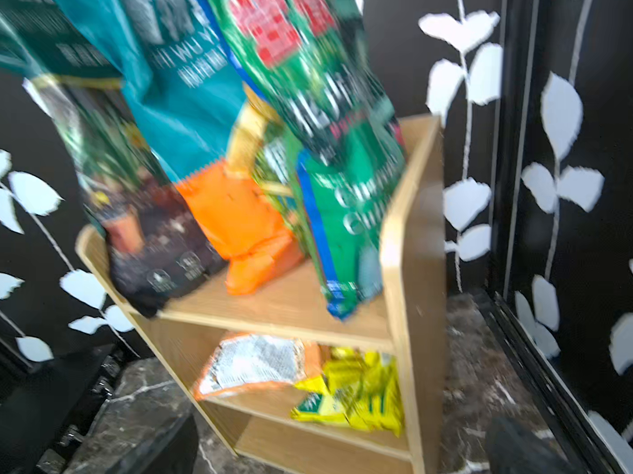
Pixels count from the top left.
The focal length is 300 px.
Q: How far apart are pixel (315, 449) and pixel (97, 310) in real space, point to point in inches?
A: 23.7
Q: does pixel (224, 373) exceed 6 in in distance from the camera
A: yep
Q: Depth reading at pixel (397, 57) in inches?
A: 18.9
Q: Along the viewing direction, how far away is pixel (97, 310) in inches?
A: 28.9
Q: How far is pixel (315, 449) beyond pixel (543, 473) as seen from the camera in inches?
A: 15.2
